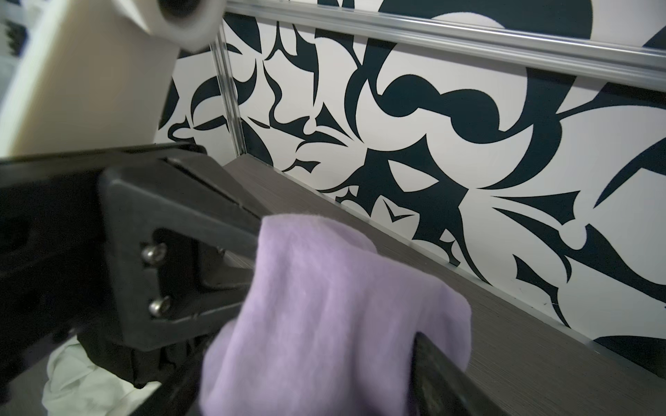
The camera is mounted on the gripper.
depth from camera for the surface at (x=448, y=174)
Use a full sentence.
The surface at (x=448, y=174) sits 18.8 inches from the camera.
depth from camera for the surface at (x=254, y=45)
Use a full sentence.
The surface at (x=254, y=45) sits 23.5 inches from the camera.
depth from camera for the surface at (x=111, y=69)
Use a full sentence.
The surface at (x=111, y=69) sits 2.9 inches from the camera.
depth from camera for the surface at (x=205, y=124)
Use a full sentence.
The surface at (x=205, y=124) sits 29.1 inches from the camera.
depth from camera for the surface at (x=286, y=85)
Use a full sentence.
The surface at (x=286, y=85) sits 23.9 inches from the camera.
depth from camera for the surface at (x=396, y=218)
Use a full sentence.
The surface at (x=396, y=218) sits 24.1 inches from the camera.
